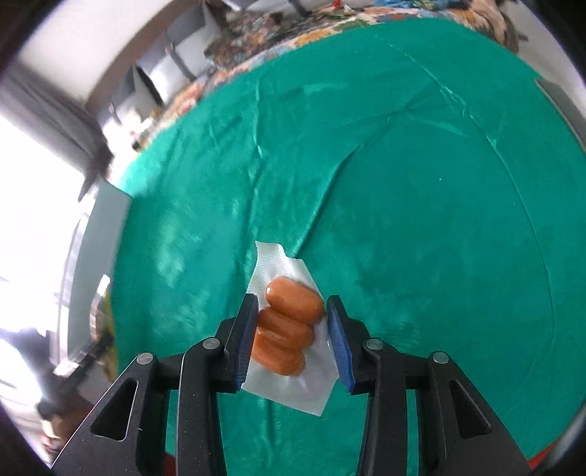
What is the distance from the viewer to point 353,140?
0.195 metres

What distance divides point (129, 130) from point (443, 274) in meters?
1.657

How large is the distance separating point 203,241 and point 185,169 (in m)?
0.174

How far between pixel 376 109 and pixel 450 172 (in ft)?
0.356

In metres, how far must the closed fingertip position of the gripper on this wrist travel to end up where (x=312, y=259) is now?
0.051

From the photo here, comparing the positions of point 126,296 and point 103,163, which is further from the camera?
point 103,163

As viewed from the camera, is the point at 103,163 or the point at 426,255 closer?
the point at 426,255

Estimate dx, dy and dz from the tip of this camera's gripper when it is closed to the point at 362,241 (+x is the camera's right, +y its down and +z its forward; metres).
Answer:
(0.052, -0.038, 0.029)

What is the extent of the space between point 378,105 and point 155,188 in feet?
1.311

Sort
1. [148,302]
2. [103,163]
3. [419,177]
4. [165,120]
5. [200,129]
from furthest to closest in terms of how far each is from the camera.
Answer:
[103,163] > [165,120] > [200,129] > [148,302] > [419,177]

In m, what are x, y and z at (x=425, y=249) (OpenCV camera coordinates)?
(0.092, 0.005, 0.133)

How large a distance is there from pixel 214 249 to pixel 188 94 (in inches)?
41.19

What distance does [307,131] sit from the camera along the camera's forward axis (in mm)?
228

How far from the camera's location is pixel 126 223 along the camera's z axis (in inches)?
15.81

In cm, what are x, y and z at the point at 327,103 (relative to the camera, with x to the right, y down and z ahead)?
(4.6, -16.9, 23.3)

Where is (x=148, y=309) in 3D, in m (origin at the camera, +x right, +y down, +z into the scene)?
(-0.190, 0.090, 0.253)

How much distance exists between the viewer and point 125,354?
0.253m

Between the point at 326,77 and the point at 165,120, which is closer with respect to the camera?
the point at 326,77

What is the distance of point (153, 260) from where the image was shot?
11.22 inches

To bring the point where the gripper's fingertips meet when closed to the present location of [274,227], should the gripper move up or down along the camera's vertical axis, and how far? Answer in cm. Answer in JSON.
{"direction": "up", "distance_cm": 5.0}

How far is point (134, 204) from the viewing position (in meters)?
0.417

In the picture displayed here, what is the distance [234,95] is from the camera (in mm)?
373

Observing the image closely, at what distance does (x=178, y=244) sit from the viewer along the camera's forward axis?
0.868ft

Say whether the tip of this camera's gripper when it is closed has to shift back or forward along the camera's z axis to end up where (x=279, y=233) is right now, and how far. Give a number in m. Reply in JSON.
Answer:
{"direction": "forward", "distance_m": 0.066}

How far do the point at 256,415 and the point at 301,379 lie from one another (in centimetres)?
7.5

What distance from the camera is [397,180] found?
6.31 inches

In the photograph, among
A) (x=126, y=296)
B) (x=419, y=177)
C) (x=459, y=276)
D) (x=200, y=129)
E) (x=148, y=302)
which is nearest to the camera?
(x=459, y=276)
